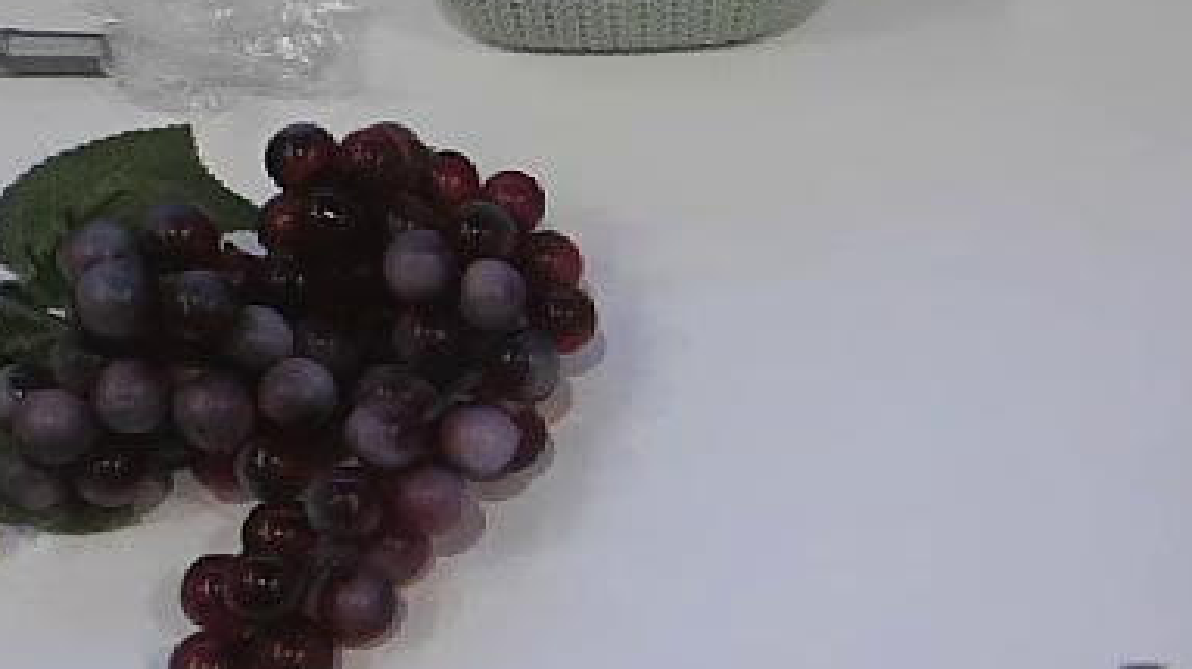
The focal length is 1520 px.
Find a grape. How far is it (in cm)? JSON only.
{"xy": [210, 409], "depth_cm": 36.8}
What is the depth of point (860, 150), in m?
0.485
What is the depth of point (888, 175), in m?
0.478
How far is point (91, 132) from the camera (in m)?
0.484
